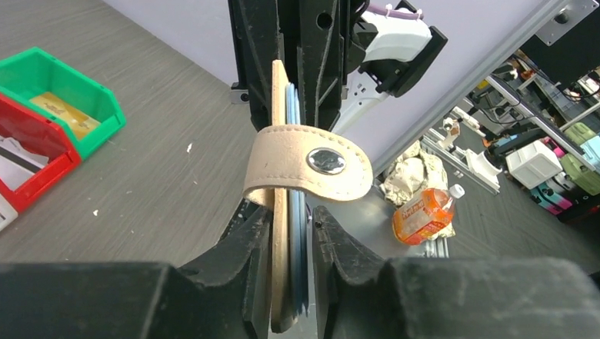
Depth check: which is nearer the camera, the gold-yellow card near (x=63, y=109) or the metal snap near (x=321, y=165)? metal snap
From this vantage point, how far off is the point at (x=497, y=230) (centimetres)? Number only. 320.9
Let me know the depth of the white card near (x=2, y=153). Report lengths in centimetres. Number only. 48.9
Verify: the point at (x=395, y=61) has smaller depth from the camera than the point at (x=471, y=28). True or false? true
Tell me the depth offset from the point at (x=397, y=150) to the point at (x=507, y=187). Report lengths in centimetres. Number only. 314.6
